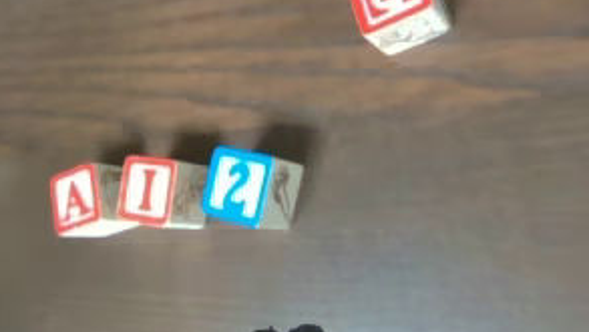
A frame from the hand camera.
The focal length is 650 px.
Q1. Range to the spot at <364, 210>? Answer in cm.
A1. about 27.9 centimetres

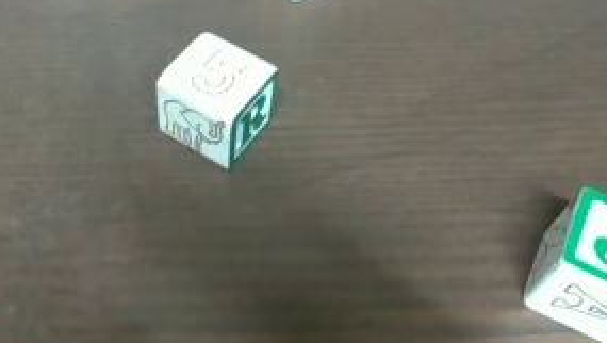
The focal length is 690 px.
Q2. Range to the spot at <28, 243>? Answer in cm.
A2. about 21.7 centimetres

